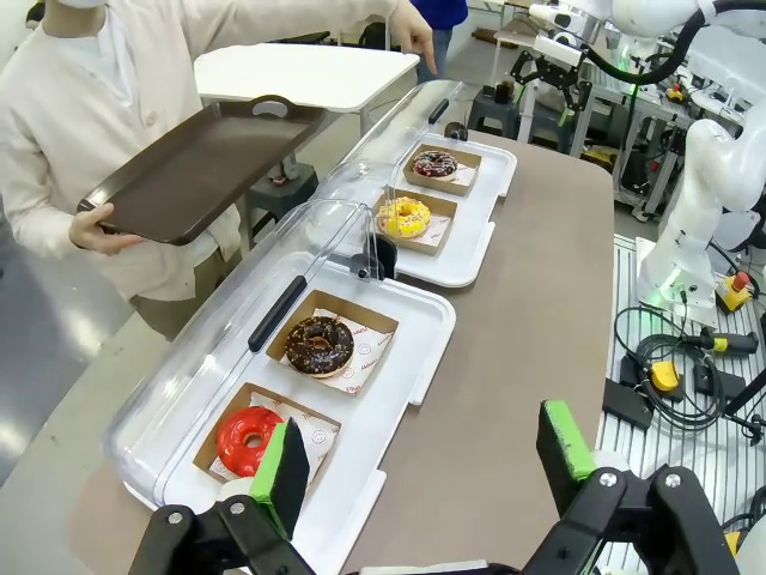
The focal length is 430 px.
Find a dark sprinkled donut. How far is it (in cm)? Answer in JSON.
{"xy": [432, 164], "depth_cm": 85.9}
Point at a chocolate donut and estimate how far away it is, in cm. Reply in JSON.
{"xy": [320, 344], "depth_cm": 57.9}
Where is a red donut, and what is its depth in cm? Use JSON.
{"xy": [251, 422], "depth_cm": 49.3}
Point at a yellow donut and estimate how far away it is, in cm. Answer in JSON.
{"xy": [402, 218], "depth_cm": 75.1}
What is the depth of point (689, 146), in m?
0.713
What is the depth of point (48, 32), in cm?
35.9
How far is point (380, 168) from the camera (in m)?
0.595
